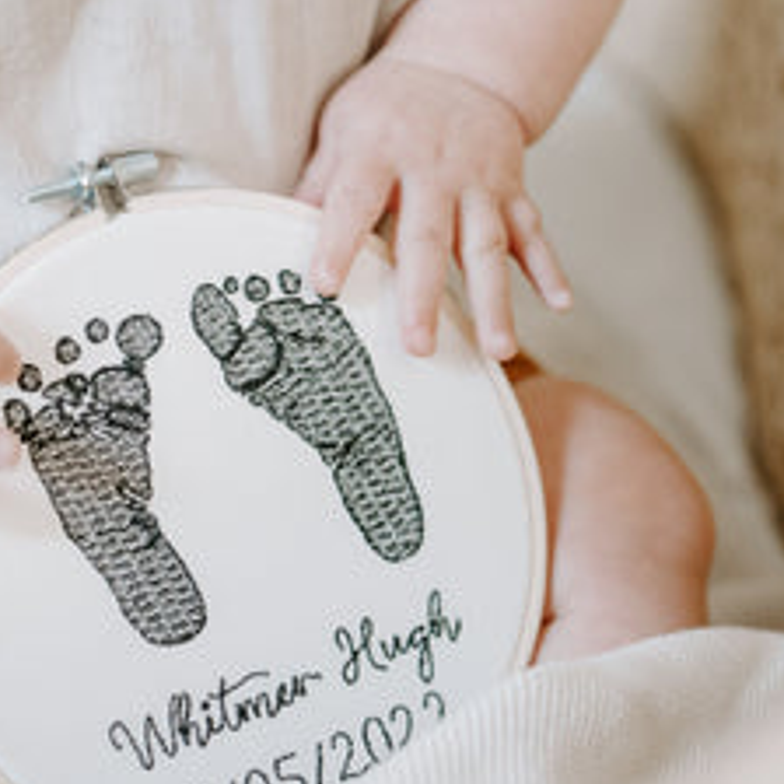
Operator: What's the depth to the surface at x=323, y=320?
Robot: about 62.5 centimetres
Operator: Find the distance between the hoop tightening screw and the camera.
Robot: about 62.5 centimetres
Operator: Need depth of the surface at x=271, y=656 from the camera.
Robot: about 61.2 centimetres
